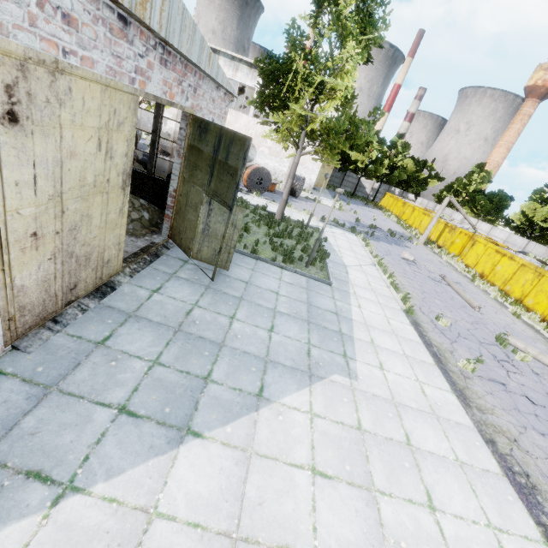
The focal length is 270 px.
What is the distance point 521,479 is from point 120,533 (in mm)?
6994

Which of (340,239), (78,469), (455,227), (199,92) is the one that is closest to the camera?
(78,469)

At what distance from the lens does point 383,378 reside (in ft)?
21.8

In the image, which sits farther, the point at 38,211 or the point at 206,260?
the point at 206,260

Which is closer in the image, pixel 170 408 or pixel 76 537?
pixel 76 537

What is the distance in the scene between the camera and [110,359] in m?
4.68

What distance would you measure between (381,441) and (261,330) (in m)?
3.29

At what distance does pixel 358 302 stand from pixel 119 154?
840cm

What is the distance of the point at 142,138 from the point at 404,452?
32153 millimetres

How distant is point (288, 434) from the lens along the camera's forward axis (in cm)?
455

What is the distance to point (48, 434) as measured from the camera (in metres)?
3.46

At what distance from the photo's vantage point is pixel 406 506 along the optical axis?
415 cm

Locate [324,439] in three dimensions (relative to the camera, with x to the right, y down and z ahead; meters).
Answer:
(0.86, 2.83, 4.68)

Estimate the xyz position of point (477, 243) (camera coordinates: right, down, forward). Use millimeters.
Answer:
(17024, -2545, 22938)

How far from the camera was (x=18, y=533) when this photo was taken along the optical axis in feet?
8.80

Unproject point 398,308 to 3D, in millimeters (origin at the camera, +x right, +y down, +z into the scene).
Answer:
(4902, 1365, 10781)

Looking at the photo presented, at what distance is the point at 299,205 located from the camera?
2325 cm

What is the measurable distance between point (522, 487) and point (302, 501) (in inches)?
182

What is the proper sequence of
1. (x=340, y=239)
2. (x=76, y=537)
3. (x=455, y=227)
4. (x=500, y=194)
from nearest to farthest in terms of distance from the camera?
(x=76, y=537)
(x=340, y=239)
(x=455, y=227)
(x=500, y=194)

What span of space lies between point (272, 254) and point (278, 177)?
74.6 feet

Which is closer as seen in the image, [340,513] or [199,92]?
[340,513]

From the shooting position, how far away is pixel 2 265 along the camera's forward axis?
12.0 feet

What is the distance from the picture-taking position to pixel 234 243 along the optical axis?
812cm
